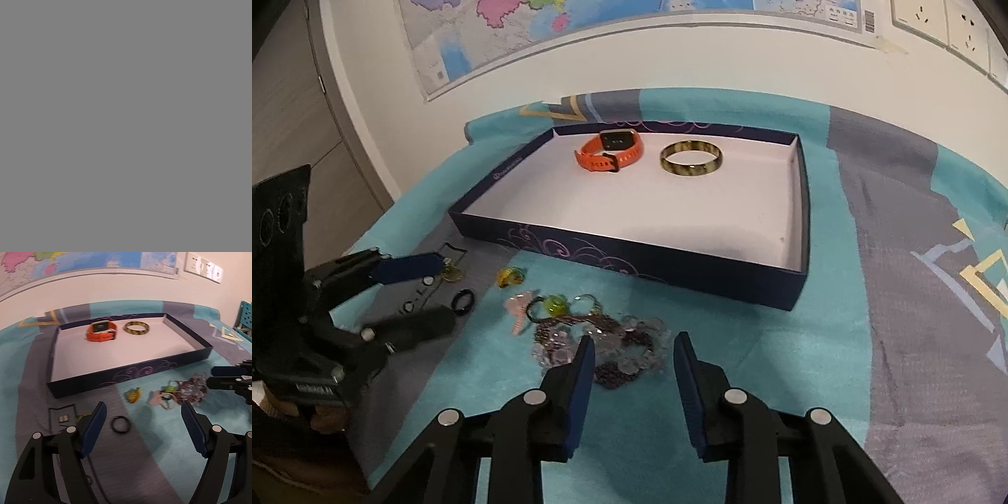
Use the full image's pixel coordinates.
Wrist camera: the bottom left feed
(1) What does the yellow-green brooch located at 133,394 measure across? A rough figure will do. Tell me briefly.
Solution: Something like 2 cm.
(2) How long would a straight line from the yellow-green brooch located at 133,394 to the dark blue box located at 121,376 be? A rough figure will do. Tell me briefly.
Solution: Roughly 3 cm in a straight line.
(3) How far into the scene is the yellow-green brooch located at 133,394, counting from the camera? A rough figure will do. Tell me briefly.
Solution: Maybe 16 cm.
